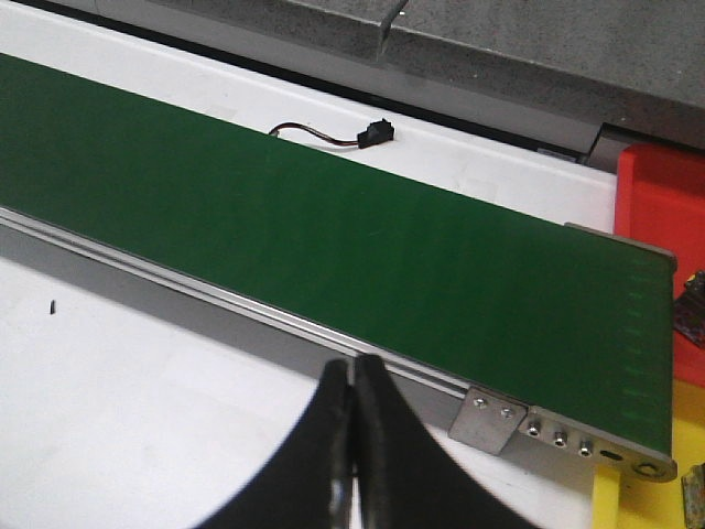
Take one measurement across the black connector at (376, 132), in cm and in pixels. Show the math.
Physical size ≈ 4.0 cm
Endpoints: (357, 139), (392, 127)
Apparent size = √((392 − 357)² + (139 − 127)²) = 37 px
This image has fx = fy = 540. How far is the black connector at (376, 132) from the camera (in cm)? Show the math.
Distance = focal length × physical size ÷ apparent size = 540 × 4.0 ÷ 37 = 58.4 cm
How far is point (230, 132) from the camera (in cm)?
44.0
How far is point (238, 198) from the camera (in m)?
0.393
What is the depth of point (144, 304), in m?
0.415
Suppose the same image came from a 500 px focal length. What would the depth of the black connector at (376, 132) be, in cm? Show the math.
Distance = focal length × physical size ÷ apparent size = 500 × 4.0 ÷ 37 = 54.1 cm
